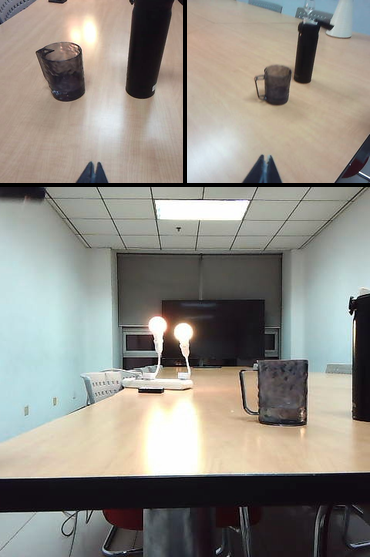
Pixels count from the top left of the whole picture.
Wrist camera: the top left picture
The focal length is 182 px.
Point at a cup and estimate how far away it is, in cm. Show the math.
Position in the image: (63, 71)
Endpoints: (55, 42), (76, 99)
Size in the image = √((76 − 55)² + (99 − 42)²) = 61 px
Actual size ≈ 11.9 cm
Depth = focal length × actual size ÷ size in the image = 182 × 11.9 ÷ 61 = 35.5 cm
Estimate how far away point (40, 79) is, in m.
0.434
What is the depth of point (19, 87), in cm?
41.3
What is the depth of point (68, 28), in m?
0.669
